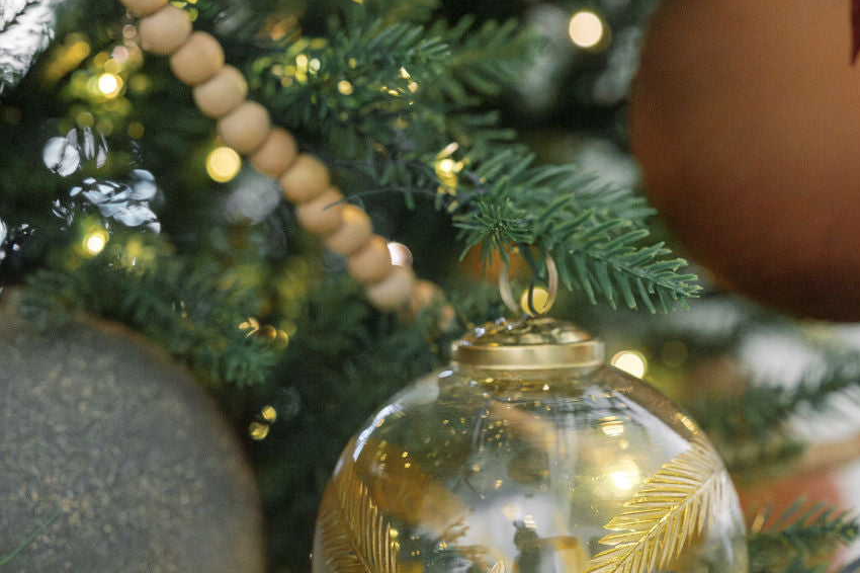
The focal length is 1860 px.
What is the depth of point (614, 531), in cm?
33.0
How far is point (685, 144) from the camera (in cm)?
42.1
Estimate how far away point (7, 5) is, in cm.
39.9
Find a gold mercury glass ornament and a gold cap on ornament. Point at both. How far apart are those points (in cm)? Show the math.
Gold mercury glass ornament: pixel (529, 560), depth ~ 32.7 cm
Gold cap on ornament: pixel (528, 347), depth ~ 35.0 cm
Gap across the image ~ 3.8 cm
Depth gap = 35.0 - 32.7 = 2.3 cm
Total distance = sqrt(gap across the image**2 + depth gap**2) = sqrt(3.8**2 + 2.3**2) = 4.4 cm
